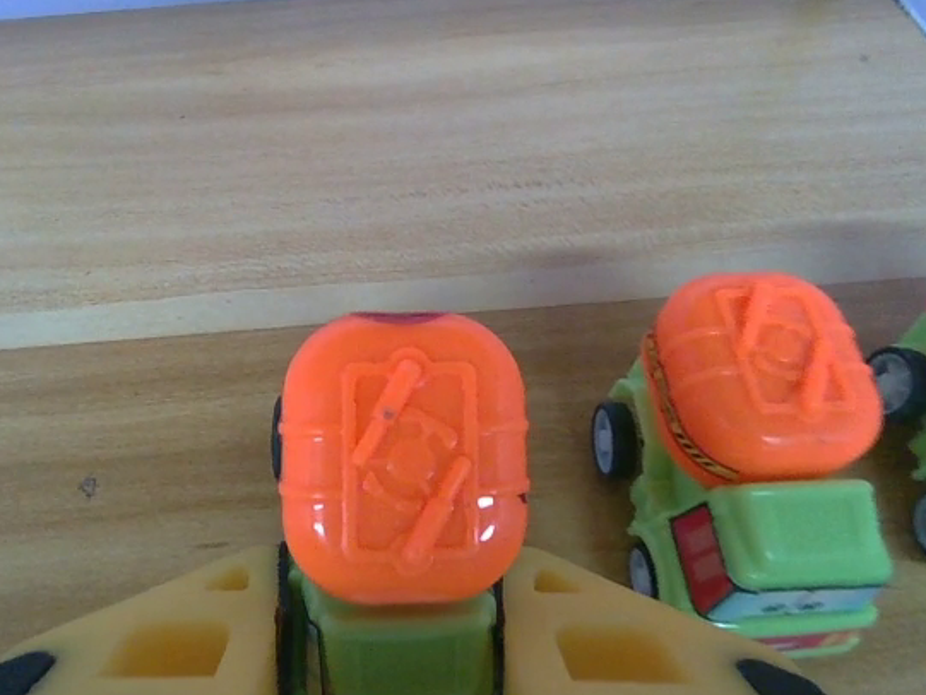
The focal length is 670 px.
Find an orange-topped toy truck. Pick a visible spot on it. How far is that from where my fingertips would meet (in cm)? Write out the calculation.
Where the fingertips would meet: at (391, 547), depth ≈ 9.5 cm
Orange-topped toy truck: at (747, 401), depth ≈ 8.4 cm
Ahead = object depth - fingertip depth = 8.4 - 9.5 = -1.1 cm
Right of the fingertips ≈ 4.5 cm
Down from the fingertips ≈ -2.2 cm
Total distance = sqrt(ahead^2 + right^2 + down^2) = sqrt((-1.1)^2 + 4.5^2 + (-2.2)^2) = 5.1 cm
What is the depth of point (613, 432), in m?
0.109
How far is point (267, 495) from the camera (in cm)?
11.7
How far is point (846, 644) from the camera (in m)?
0.094
